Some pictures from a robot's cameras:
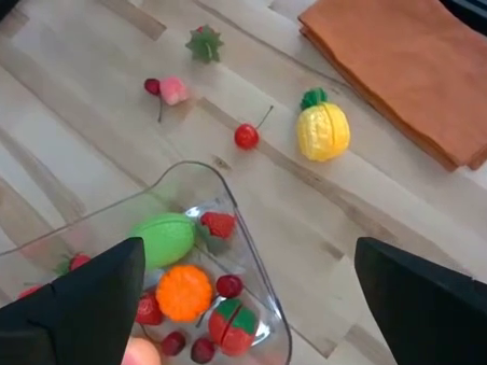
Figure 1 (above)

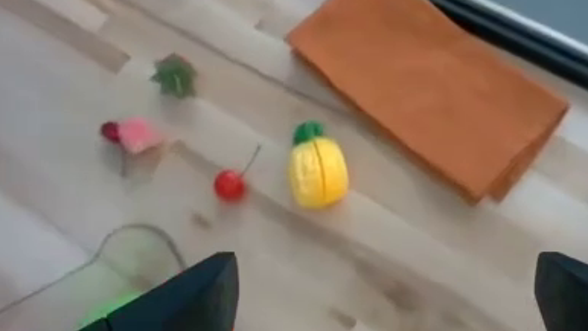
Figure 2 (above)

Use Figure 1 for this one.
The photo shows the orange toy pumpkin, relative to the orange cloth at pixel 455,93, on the left.
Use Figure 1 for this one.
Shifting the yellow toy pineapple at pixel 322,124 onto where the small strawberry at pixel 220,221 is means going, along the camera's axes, 0.095 m to the left, 0.091 m down and 0.017 m forward.
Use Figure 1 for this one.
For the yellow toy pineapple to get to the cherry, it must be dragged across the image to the left.
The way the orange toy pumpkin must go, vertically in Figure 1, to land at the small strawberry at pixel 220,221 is up.
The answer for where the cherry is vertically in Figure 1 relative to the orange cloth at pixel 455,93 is down.
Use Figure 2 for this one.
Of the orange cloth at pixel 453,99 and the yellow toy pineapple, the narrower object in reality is the yellow toy pineapple.
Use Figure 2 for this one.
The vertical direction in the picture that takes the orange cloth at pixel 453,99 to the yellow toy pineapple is down.
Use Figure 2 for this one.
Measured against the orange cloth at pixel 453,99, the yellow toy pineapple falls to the left in the image.
